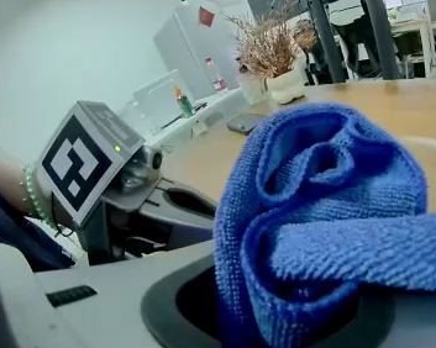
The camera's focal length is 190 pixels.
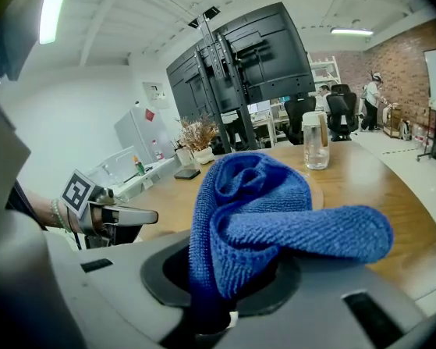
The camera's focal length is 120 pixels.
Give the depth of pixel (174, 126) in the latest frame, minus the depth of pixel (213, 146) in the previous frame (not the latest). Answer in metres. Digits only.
1.81
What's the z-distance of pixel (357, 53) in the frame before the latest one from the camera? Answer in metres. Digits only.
1.17
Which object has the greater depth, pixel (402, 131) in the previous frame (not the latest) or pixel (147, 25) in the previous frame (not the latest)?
pixel (147, 25) in the previous frame (not the latest)
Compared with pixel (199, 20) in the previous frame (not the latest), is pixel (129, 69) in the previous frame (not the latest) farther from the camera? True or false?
True
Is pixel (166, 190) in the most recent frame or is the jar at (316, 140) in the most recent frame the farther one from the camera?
pixel (166, 190) in the most recent frame
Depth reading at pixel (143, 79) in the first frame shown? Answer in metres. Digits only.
1.70
